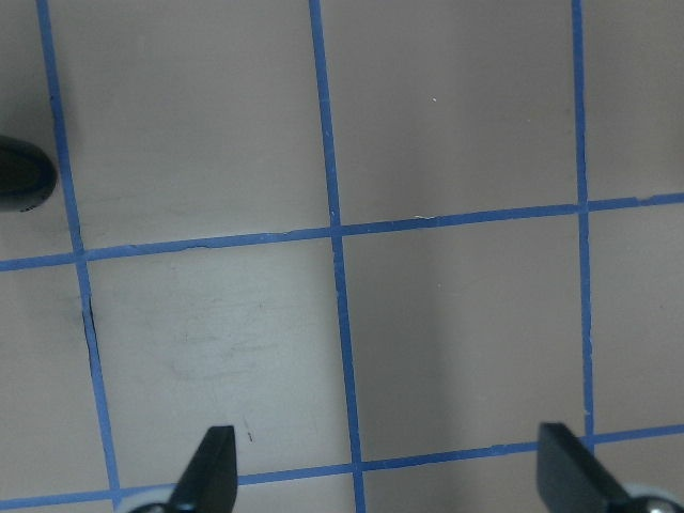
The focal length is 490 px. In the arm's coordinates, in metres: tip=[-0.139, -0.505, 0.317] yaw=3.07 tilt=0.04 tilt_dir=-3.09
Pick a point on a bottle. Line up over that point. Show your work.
Bottle: at (27, 170)
Spot straight below the gripper: (345, 285)
Gap right in the image ≈ -0.264 m
Gap up in the image ≈ 0.108 m
Image right, in the arm's axes = (cos(yaw), sin(yaw)) = (cos(3.07), sin(3.07)) = (-0.997, 0.072)
Image up, in the arm's axes = (-sin(yaw), cos(yaw)) = (-0.072, -0.997)
Move = gap right × image right + gap up × image up = -0.264 × (-0.997, 0.072) + 0.108 × (-0.072, -0.997) = (0.255, -0.127) m
New position = tip + move = (-0.139, -0.505) + (0.255, -0.127) = (0.116, -0.632) m
Length of the move = √(0.255² + (-0.127)²) = 0.285 m
Lined up before moving (within 0.02 m)? 0.285 ≥ 0.02, so no
